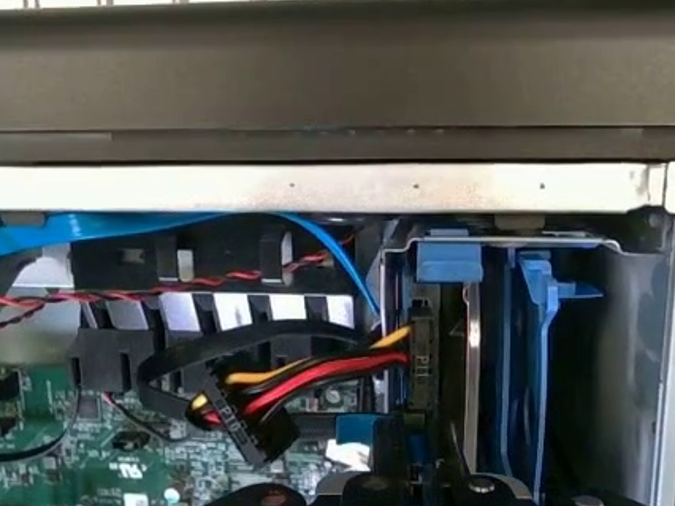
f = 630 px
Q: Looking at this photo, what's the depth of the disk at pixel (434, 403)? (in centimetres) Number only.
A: 17
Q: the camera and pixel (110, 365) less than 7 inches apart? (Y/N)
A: N
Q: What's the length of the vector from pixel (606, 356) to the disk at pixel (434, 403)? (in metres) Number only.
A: 0.07
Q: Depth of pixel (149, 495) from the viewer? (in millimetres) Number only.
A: 339
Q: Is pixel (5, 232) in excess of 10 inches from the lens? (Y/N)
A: N
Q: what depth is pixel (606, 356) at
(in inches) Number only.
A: 8
